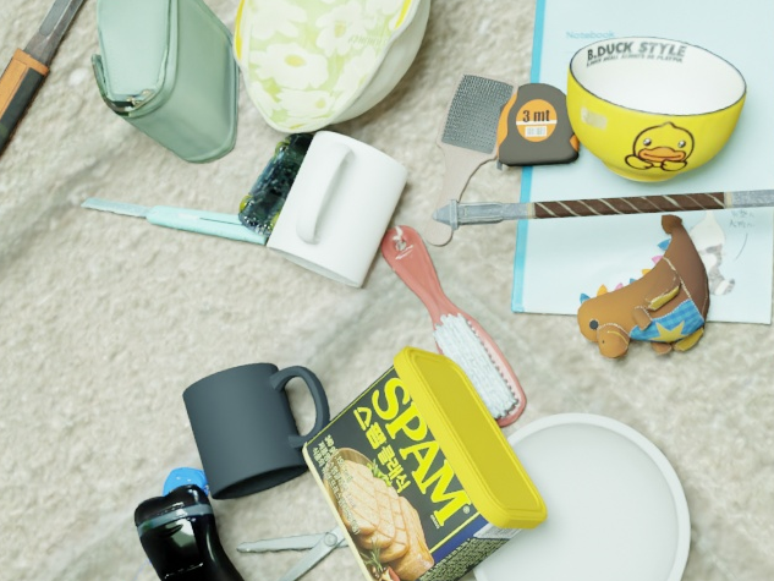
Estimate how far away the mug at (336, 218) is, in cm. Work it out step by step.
Opposite edges: (367, 144), (311, 271)
Actual size across the line of sight: about 9.8 cm
Size in pixels = sqrt((367 - 311)^2 + (271 - 144)^2) = 139 px
Focal length: about 1120 px
Distance from the camera = focal length * actual size / size in pixels = 1120 * 9.8 / 139 = 79.0 cm
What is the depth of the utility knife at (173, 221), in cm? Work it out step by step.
Opposite edges: (82, 203), (263, 237)
Actual size across the line of sight: about 14.4 cm
Size in pixels = sqrt((263 - 82)^2 + (237 - 203)^2) = 184 px
Distance from the camera = focal length * actual size / size in pixels = 1120 * 14.4 / 184 = 87.7 cm
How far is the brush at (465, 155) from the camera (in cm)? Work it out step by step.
Opposite edges: (489, 78), (441, 246)
Actual size across the line of sight: about 12.9 cm
Size in pixels = sqrt((489 - 441)^2 + (246 - 78)^2) = 175 px
Distance from the camera = focal length * actual size / size in pixels = 1120 * 12.9 / 175 = 82.6 cm
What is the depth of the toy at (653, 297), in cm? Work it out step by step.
Opposite edges: (697, 250), (601, 354)
Actual size across the line of sight: about 9.6 cm
Size in pixels = sqrt((697 - 601)^2 + (354 - 250)^2) = 142 px
Distance from the camera = focal length * actual size / size in pixels = 1120 * 9.6 / 142 = 75.7 cm
